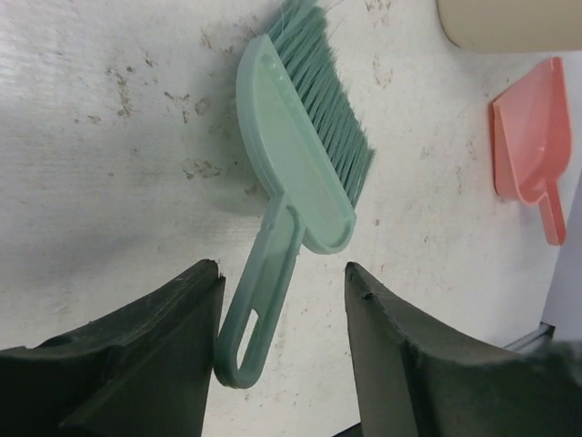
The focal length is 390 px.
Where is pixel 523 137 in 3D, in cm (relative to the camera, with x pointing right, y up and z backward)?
(26.6, 9.2, -44.6)

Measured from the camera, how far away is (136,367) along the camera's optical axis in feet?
0.229

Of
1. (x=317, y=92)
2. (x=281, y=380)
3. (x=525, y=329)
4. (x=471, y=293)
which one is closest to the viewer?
(x=317, y=92)

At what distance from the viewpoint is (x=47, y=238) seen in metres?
0.171

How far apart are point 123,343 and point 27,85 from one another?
0.135m

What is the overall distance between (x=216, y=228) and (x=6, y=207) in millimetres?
98

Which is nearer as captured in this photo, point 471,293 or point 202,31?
point 202,31

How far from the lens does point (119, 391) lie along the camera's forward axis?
6.3 cm

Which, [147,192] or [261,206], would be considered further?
[261,206]

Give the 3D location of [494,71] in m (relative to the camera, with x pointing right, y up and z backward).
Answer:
(0.194, 0.140, -0.372)

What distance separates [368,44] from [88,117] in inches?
7.18

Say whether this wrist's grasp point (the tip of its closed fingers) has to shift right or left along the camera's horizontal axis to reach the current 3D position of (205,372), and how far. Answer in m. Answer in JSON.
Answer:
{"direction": "left", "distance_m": 0.022}

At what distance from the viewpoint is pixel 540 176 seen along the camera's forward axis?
46.2 cm

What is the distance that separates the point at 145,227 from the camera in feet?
0.647

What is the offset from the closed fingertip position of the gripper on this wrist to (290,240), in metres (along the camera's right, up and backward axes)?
(0.004, 0.010, -0.014)

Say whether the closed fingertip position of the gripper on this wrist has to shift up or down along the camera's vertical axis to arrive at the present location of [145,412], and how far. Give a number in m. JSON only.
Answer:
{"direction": "down", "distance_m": 0.018}

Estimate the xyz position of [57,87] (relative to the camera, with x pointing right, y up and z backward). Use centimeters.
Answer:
(-9.6, 5.3, -16.1)

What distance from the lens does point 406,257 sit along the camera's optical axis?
35.1cm

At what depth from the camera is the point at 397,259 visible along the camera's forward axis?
1.125ft

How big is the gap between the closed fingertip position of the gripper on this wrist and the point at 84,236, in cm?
9.7

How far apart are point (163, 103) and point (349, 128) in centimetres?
12.6

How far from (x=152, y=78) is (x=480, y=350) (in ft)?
0.575

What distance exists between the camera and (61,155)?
16.7 cm

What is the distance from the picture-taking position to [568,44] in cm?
25.2

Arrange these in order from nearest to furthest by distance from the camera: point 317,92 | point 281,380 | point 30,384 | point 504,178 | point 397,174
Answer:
1. point 30,384
2. point 317,92
3. point 281,380
4. point 397,174
5. point 504,178

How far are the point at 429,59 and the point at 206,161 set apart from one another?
204 millimetres
